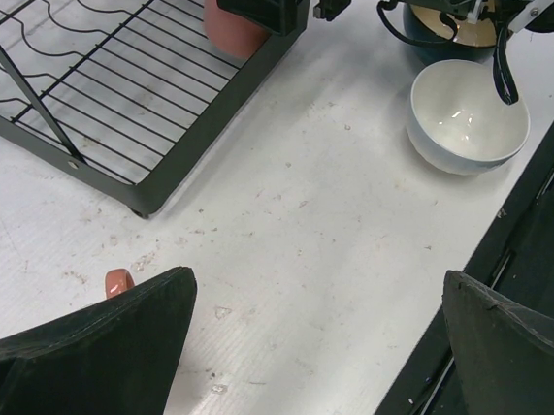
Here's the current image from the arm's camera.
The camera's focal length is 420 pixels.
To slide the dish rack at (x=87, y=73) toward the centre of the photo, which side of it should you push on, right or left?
left

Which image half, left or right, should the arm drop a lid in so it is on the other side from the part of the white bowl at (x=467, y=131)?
left

